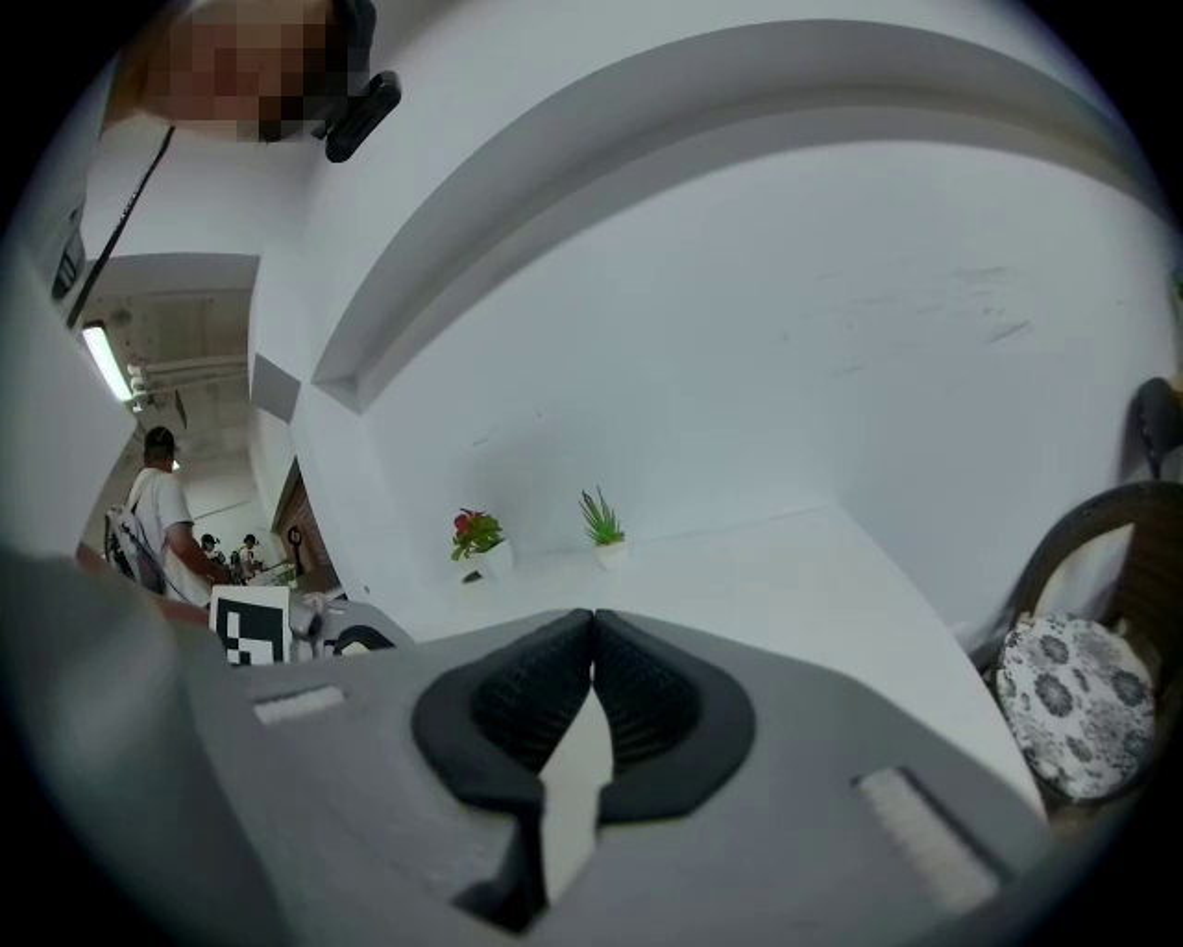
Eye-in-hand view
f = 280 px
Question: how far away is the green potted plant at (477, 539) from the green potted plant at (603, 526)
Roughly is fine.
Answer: about 276mm

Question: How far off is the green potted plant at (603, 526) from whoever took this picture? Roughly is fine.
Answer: about 437mm

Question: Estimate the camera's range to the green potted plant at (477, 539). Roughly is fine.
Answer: about 537mm

